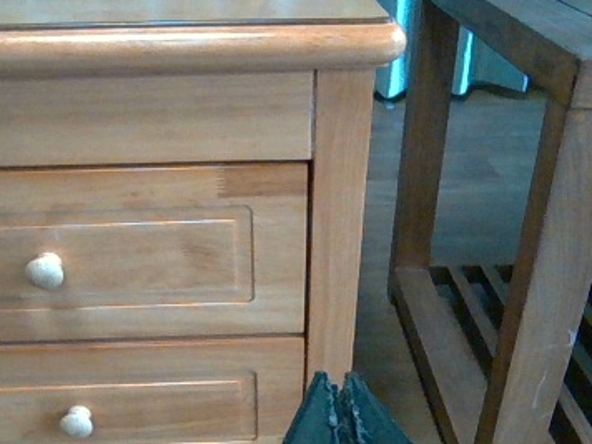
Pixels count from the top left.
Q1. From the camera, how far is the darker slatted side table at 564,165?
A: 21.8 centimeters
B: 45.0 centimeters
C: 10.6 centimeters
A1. B

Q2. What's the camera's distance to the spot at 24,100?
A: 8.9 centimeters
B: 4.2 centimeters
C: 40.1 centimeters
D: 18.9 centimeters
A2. C

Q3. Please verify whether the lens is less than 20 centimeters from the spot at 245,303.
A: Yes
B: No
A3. B

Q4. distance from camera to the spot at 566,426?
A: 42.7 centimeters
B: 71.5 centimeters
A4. B

